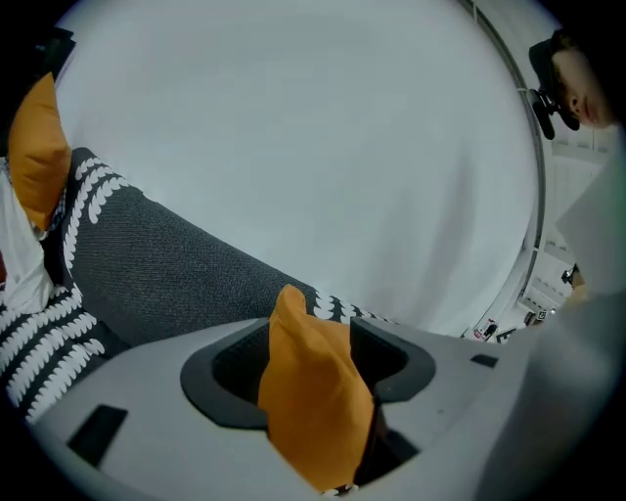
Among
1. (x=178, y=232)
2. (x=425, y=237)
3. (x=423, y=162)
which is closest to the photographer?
(x=178, y=232)

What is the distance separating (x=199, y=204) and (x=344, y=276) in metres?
0.329

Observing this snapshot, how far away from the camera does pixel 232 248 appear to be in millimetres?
246

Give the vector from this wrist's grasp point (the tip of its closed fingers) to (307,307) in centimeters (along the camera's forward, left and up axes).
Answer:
(14.6, 1.2, -5.6)

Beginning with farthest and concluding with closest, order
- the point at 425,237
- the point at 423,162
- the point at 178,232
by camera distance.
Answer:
the point at 425,237
the point at 423,162
the point at 178,232

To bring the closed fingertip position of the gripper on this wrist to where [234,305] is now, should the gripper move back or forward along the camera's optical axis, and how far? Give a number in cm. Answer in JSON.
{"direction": "forward", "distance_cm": 9.5}

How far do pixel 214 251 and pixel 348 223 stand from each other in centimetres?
25.0

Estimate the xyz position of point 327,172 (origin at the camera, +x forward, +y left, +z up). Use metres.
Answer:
(0.247, -0.031, 0.135)

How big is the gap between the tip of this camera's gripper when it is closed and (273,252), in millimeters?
189

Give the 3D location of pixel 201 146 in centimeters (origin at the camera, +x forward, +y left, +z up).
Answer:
(19.2, 18.8, 17.7)

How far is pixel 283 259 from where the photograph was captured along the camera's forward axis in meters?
0.284

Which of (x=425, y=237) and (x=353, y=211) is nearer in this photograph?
(x=353, y=211)

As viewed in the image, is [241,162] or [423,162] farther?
[423,162]

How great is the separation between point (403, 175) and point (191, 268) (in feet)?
1.438

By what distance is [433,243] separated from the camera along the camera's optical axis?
35.0 cm

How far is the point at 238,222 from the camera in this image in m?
0.248

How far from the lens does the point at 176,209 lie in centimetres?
21.6

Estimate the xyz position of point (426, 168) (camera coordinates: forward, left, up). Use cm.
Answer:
(27.5, -28.3, 19.0)

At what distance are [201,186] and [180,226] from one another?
79 mm

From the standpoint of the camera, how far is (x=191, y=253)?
0.196m

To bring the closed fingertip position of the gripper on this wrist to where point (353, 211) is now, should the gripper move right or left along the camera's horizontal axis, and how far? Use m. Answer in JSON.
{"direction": "right", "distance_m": 0.078}

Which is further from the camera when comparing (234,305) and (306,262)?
(306,262)

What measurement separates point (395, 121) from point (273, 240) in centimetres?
35.9

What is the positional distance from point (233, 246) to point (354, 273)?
10.29 inches

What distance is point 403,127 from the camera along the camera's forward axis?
23.5 centimetres

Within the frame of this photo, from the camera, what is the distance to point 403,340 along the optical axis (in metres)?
0.064

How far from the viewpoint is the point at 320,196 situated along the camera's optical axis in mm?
259
